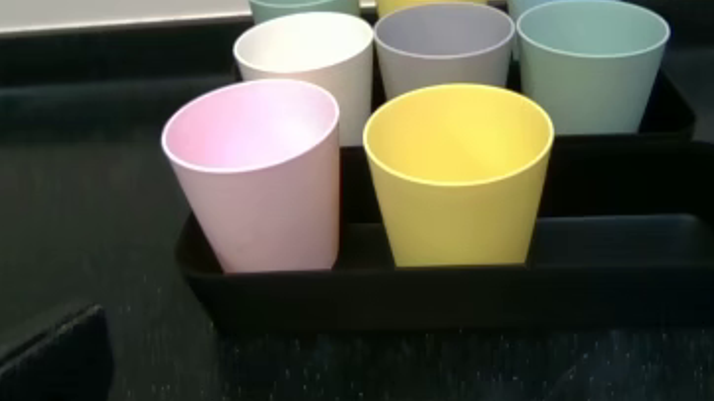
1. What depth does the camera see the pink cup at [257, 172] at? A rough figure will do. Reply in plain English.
Seen from the camera, the pink cup at [257, 172] lies at a depth of 24 cm.
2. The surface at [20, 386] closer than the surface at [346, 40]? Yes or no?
yes
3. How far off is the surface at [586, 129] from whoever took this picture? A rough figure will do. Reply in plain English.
The range from the camera to the surface at [586, 129] is 32 cm.
